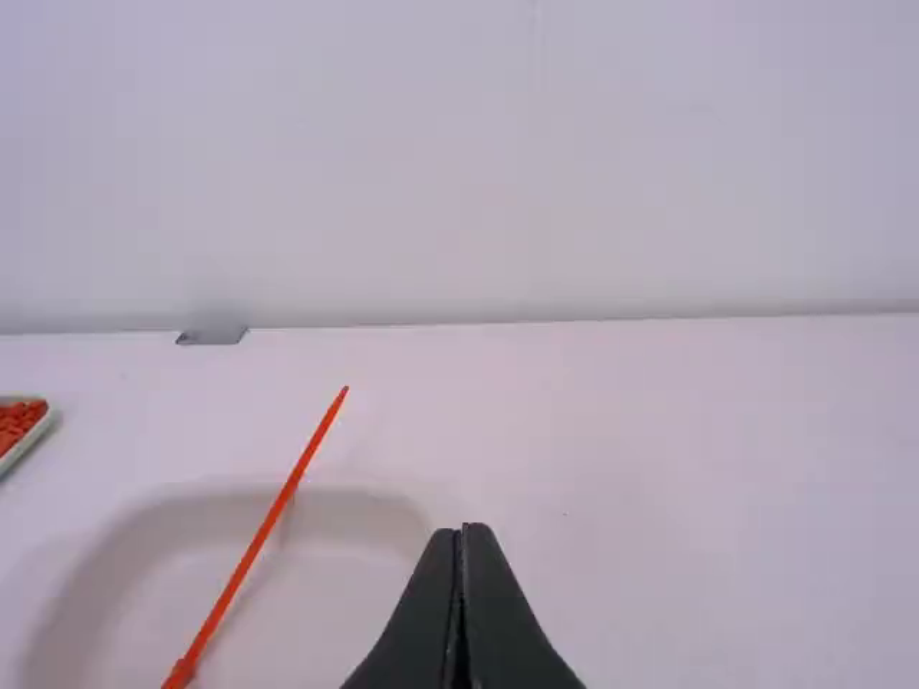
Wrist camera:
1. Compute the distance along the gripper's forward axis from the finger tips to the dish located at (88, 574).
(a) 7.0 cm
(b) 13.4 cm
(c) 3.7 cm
(b)
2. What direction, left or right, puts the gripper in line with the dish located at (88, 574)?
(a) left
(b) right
(a)
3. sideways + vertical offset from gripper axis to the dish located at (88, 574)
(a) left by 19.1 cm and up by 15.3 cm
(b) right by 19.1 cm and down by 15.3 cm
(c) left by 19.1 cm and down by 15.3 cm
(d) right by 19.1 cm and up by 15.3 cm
(c)
